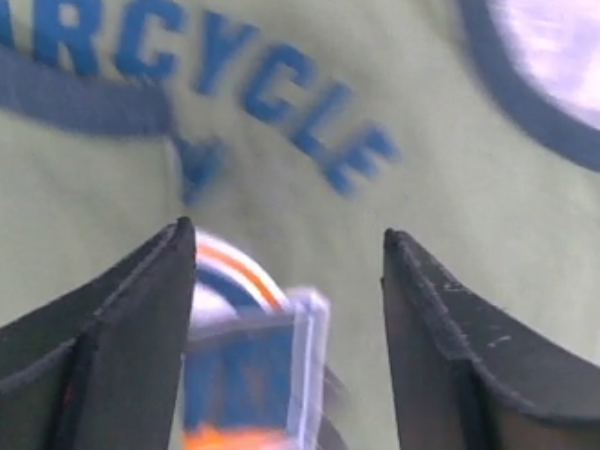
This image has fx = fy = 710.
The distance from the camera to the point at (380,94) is 254 millimetres.
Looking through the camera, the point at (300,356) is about 269 millimetres away.
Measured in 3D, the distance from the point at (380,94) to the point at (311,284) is 74 millimetres.
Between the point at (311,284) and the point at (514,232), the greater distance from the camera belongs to the point at (514,232).
